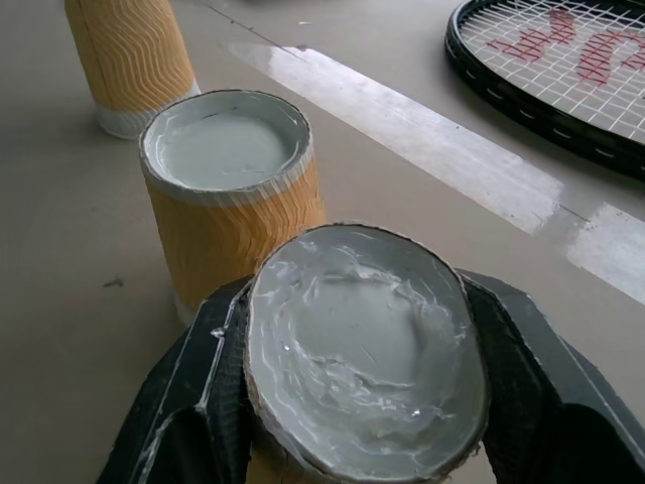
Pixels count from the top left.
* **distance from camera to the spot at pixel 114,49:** 0.210 metres
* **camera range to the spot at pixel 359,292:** 0.088 metres
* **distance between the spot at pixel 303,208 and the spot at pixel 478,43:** 0.297 metres
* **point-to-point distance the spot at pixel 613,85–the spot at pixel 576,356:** 0.325 metres
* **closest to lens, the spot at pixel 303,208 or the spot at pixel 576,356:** the spot at pixel 576,356
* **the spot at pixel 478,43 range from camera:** 0.329 metres
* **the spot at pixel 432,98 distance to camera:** 0.294 metres
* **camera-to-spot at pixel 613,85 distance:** 0.295 metres
